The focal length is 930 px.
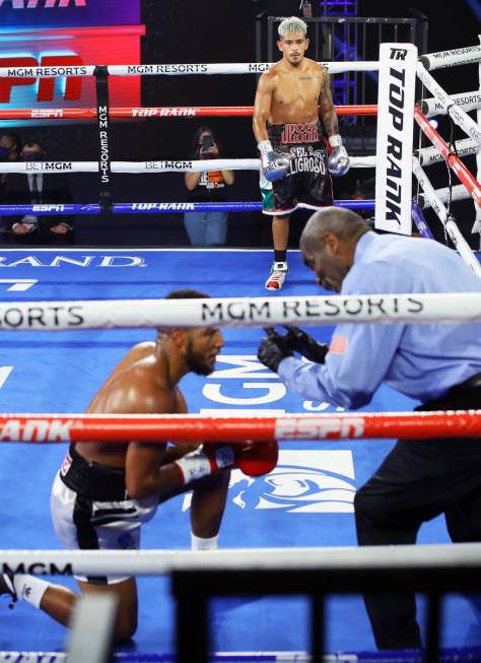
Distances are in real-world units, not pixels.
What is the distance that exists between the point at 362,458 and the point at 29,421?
6.65ft

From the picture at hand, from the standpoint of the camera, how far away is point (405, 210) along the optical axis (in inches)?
196

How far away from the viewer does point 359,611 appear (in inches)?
104

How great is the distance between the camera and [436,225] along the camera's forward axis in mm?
9086

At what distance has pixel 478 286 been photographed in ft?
8.01

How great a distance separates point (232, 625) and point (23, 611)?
601 millimetres

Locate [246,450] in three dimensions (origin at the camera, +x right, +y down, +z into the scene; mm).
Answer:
(14, 308, 2408)

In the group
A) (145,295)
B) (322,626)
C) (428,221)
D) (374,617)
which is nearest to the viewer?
(322,626)

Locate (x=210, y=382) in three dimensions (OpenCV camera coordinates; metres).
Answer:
(-0.14, 0.23, 4.25)

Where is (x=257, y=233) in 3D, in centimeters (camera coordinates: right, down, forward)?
(16, -93, 880)

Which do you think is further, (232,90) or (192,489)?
(232,90)

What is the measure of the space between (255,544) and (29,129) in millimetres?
7124

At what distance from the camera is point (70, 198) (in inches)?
336

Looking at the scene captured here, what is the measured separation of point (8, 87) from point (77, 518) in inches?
296

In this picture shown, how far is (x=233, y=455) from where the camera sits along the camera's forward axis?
241 centimetres

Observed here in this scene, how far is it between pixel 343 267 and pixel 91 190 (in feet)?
24.1

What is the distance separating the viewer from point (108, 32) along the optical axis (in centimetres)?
884

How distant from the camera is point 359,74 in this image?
9.23 m

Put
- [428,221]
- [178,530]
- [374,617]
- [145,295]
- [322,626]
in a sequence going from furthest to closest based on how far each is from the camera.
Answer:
[428,221]
[145,295]
[178,530]
[374,617]
[322,626]

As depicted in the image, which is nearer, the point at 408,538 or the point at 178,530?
the point at 408,538

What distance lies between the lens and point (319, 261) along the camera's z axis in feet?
7.93

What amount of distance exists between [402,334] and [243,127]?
7.12 m

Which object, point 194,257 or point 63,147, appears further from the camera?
point 63,147
